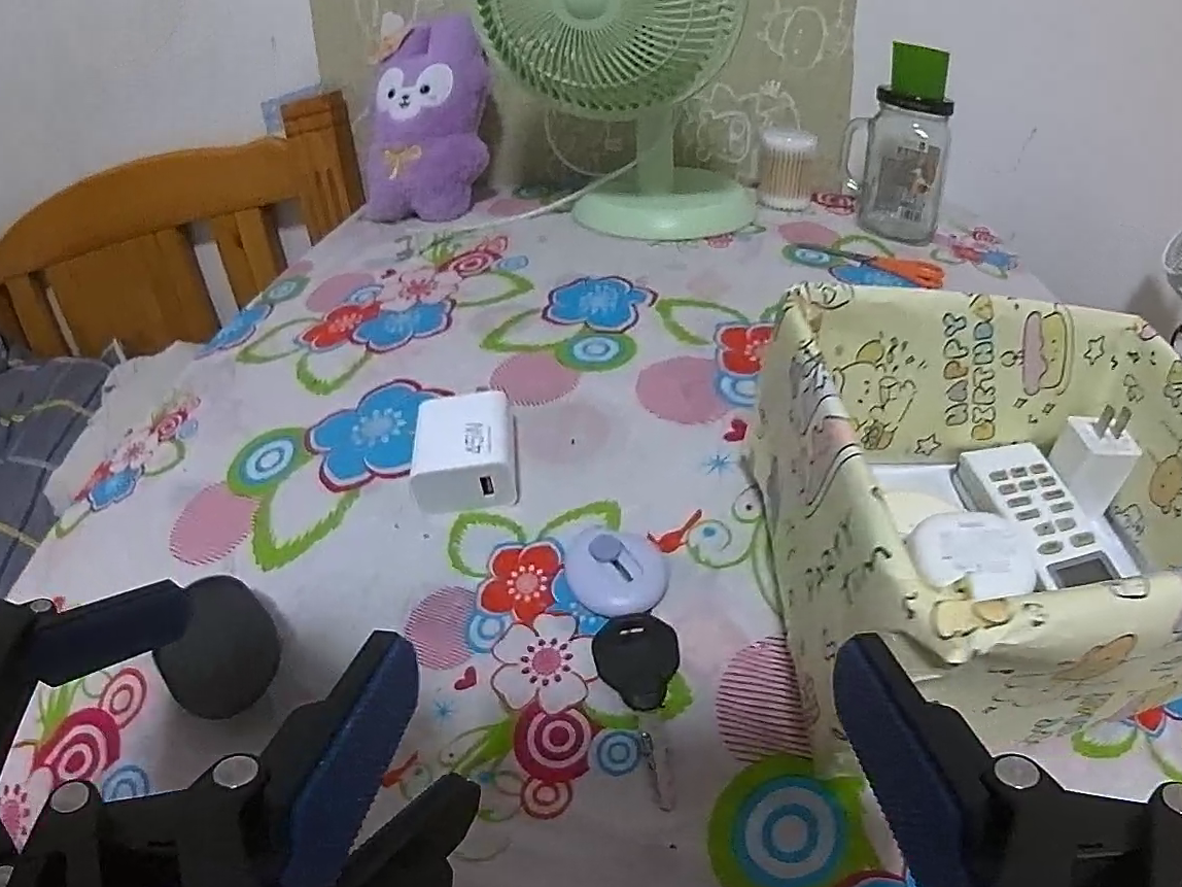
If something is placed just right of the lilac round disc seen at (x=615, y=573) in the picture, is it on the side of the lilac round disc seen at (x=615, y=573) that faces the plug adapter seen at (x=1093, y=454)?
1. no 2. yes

2.

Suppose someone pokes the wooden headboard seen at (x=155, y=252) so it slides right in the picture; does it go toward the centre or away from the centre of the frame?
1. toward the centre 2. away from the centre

1.

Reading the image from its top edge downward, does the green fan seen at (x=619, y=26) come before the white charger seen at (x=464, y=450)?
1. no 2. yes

2.

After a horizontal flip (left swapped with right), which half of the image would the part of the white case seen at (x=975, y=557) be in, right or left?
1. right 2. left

2.

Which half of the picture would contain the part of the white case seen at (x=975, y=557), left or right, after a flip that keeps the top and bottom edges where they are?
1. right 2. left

2.

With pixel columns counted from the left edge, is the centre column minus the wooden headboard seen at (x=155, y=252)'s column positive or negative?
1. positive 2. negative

1.

